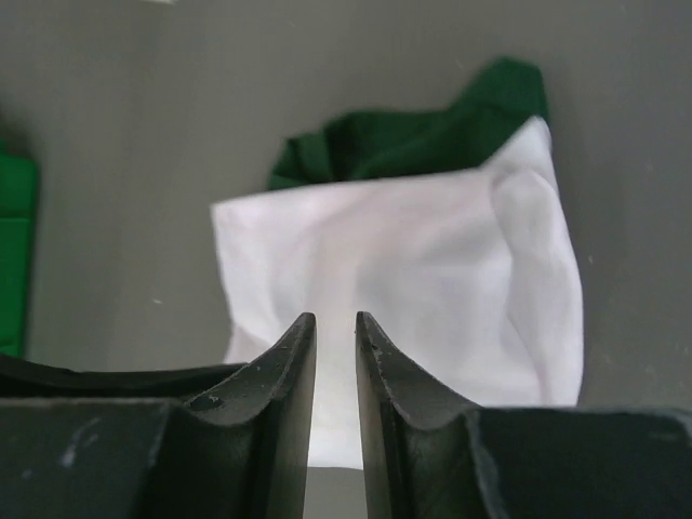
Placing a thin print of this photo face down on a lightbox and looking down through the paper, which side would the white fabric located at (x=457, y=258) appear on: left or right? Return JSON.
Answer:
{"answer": "left"}
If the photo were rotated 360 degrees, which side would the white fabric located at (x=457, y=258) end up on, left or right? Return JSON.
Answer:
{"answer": "right"}
